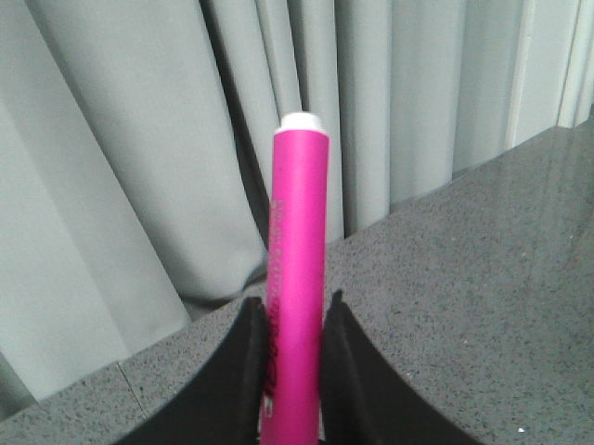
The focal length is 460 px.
[request] How far from the camera would you say the spot at (177, 67) is?
A: 8.1 in B: 4.9 in C: 13.5 in D: 22.5 in
[reply] C
[request] What's the as-the-crow-flies distance from the spot at (162, 216) to the spot at (303, 27)?
A: 11.5 in B: 24.1 in C: 8.0 in D: 16.7 in
[reply] C
[request] How much is the distance from the spot at (165, 375) to the spot at (478, 312)?
A: 9.9 in B: 4.8 in C: 42.3 in D: 20.5 in
[reply] A
[request] Estimate how far from the lens the spot at (162, 216) is.
A: 28.9 in B: 15.4 in
[reply] B
[request] I'm wondering how far the spot at (558, 151) is from the spot at (362, 319).
A: 32.4 in B: 16.0 in
[reply] B
[request] Tell me: the spot at (558, 151) or the spot at (362, 319), which is nearer the camera?
A: the spot at (558, 151) B: the spot at (362, 319)
[reply] B
[request] What's the camera's distance to the spot at (303, 27)?
A: 15.6 in B: 9.0 in C: 5.2 in D: 27.1 in
[reply] A
